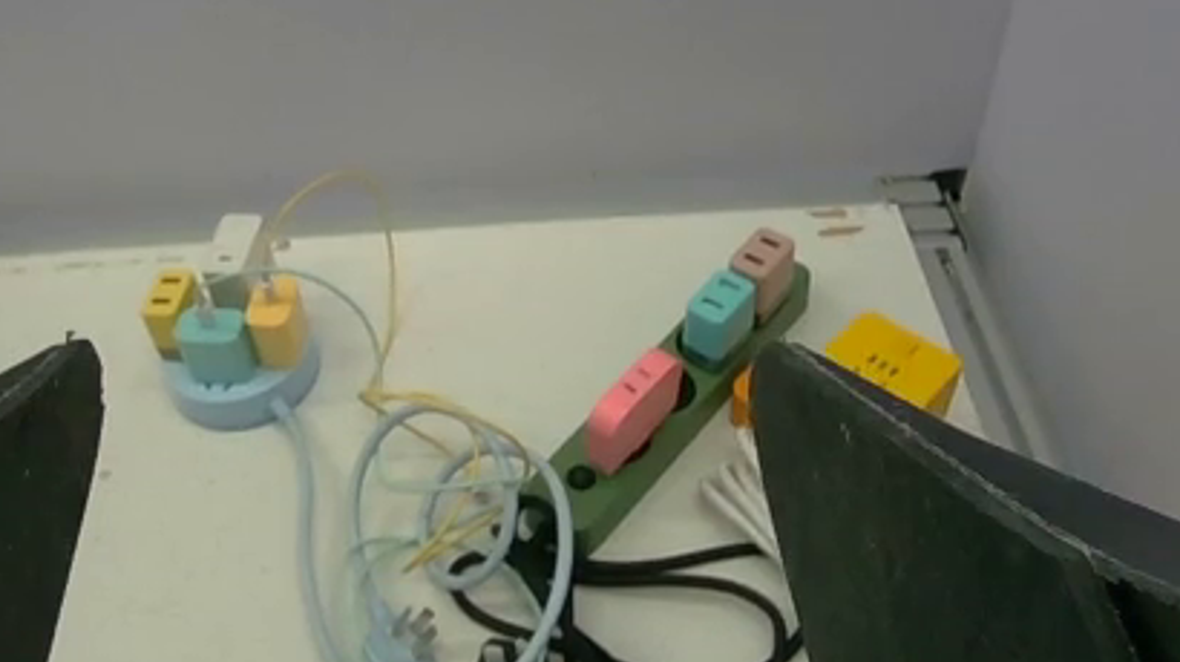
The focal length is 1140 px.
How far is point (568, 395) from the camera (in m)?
0.710
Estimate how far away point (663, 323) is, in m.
0.744
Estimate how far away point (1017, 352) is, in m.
0.735
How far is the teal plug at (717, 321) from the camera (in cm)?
65.0
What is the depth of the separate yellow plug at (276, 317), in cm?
70.4
